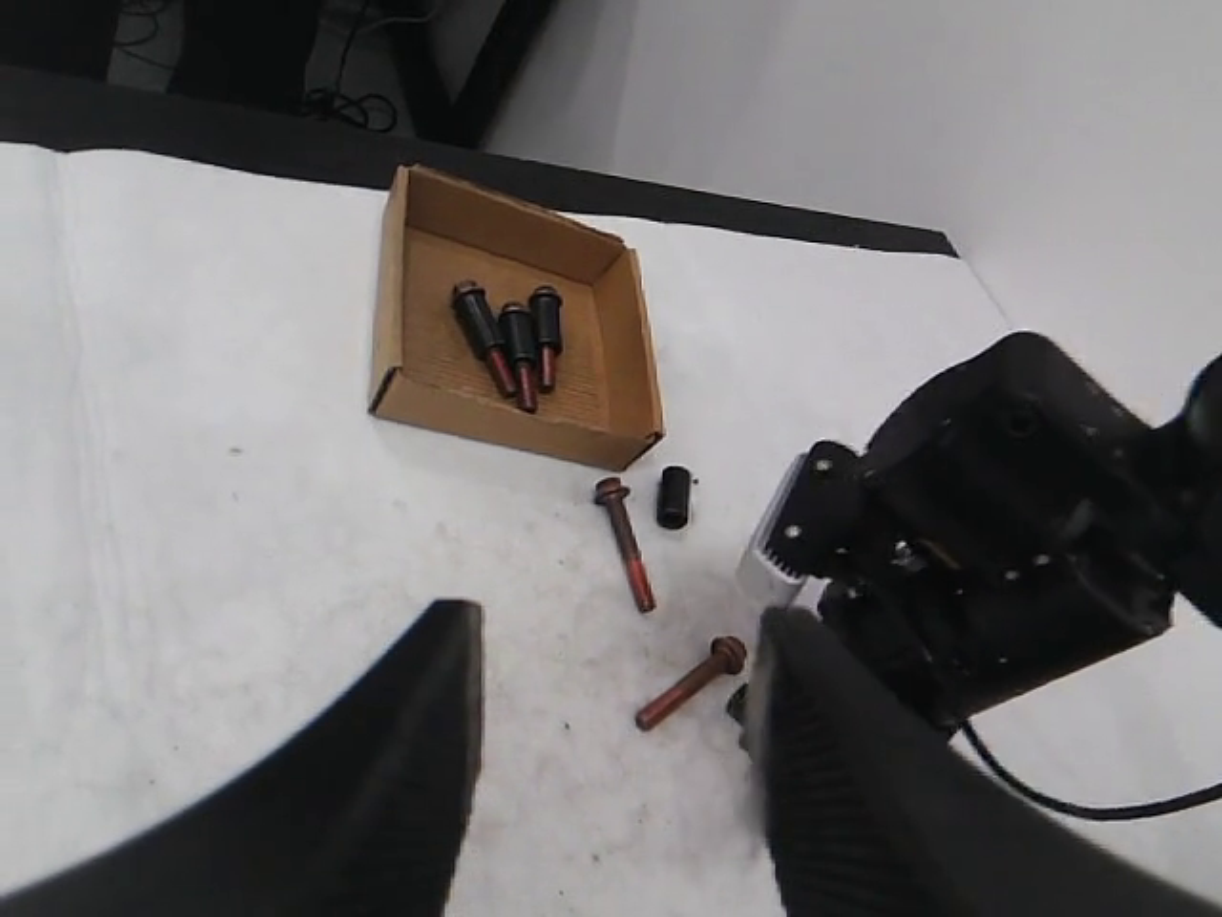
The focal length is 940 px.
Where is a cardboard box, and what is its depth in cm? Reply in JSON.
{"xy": [392, 287], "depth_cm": 48.5}
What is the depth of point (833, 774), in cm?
8.7
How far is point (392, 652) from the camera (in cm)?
9.9
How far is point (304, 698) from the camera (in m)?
0.38
